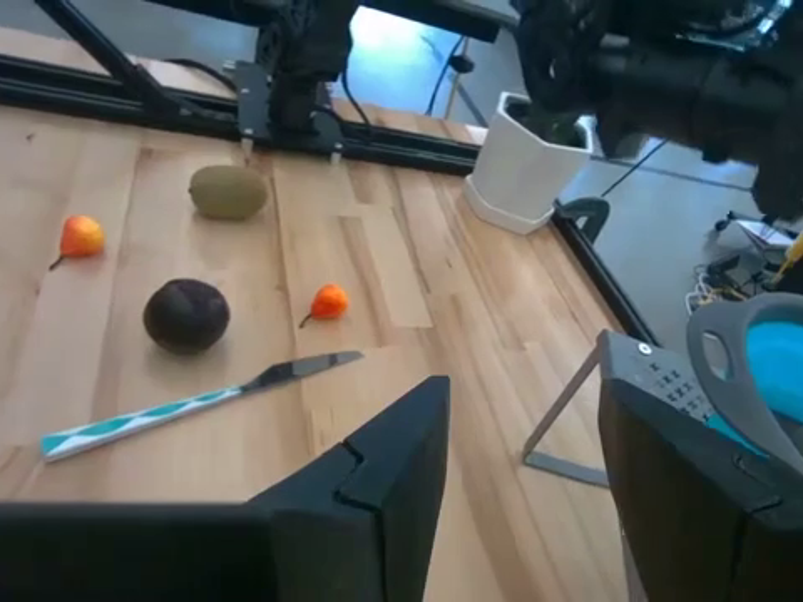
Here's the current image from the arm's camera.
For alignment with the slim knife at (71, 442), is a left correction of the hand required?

yep

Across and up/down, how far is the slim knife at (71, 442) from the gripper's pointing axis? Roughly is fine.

left by 11 in, down by 6 in

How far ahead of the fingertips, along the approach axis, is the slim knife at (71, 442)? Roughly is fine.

7 in

